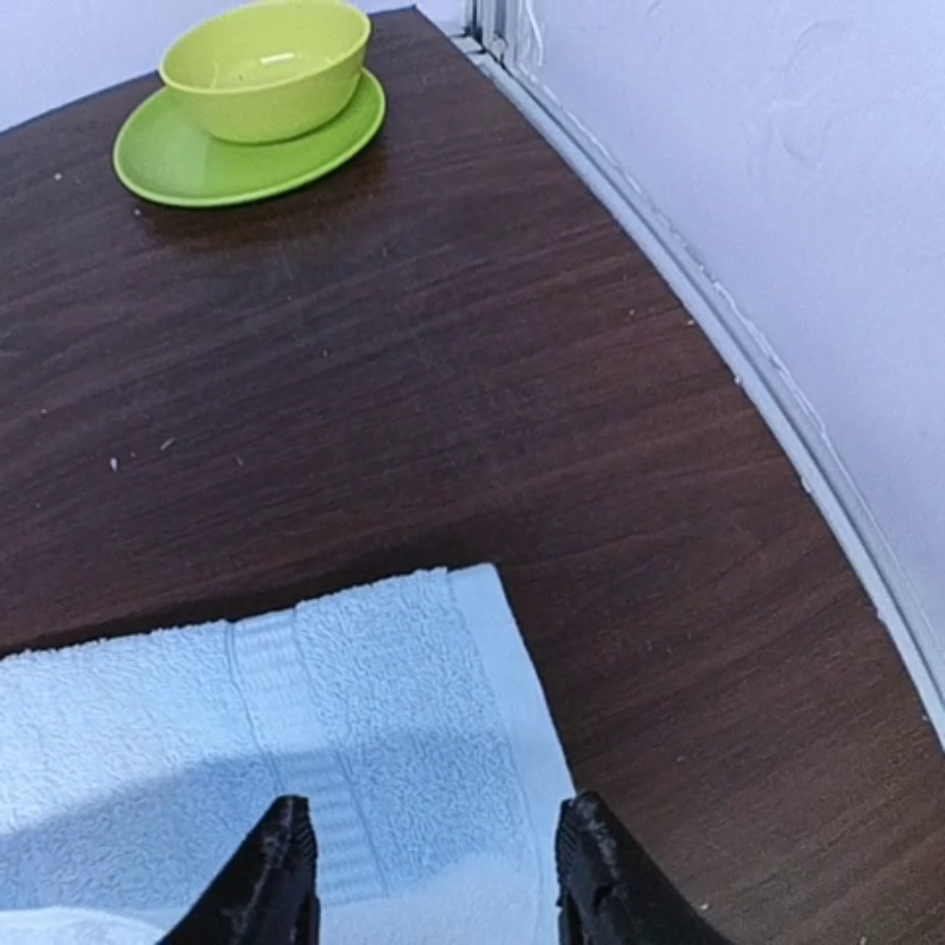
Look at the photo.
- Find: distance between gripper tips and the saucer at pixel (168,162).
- 0.344 m.
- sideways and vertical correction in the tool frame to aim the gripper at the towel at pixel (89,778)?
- Left 0.111 m, then down 0.078 m.
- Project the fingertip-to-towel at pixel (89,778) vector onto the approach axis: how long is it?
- 0.063 m.
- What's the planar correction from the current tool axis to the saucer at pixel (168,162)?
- Left 0.141 m, then up 0.111 m.
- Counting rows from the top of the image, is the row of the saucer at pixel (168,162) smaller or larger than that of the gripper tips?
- Smaller.
